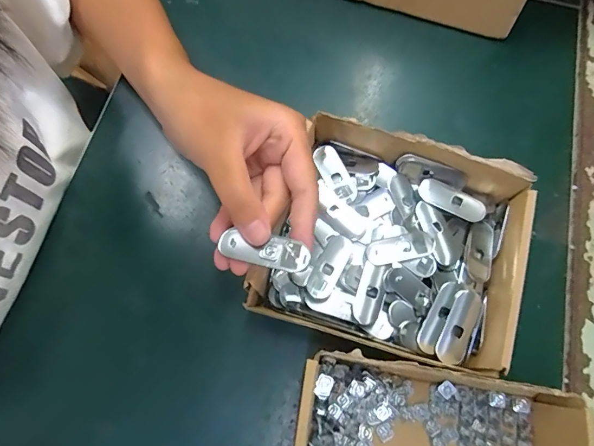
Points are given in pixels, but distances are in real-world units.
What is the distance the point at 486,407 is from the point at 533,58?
0.314 metres

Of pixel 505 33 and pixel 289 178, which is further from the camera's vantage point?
pixel 505 33

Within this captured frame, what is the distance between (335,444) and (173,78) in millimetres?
248

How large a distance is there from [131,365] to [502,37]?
0.428 meters

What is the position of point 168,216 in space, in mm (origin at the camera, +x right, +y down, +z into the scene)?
(-106, -6, 330)

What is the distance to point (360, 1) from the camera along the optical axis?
1.207 feet

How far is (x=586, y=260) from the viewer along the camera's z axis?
29.9cm

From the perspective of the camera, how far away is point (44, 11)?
298 millimetres

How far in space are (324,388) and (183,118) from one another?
19.2cm

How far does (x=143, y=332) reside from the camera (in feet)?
1.025

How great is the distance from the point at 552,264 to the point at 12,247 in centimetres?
39.2

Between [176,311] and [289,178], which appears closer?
[289,178]

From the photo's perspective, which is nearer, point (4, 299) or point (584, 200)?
point (4, 299)

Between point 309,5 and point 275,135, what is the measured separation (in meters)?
0.236

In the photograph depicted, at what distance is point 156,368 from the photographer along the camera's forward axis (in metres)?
0.302

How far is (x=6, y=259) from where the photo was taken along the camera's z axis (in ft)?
0.878

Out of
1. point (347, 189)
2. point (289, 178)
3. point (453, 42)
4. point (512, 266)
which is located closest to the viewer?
point (289, 178)

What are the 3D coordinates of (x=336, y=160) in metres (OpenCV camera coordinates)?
(0.030, -0.047, 0.296)

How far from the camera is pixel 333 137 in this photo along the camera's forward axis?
29.5 cm

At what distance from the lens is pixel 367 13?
371mm

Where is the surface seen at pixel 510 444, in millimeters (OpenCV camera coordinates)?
(144, 149, 257)

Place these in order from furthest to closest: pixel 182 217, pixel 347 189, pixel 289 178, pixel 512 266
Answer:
pixel 182 217
pixel 347 189
pixel 512 266
pixel 289 178

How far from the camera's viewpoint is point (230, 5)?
40.7 cm
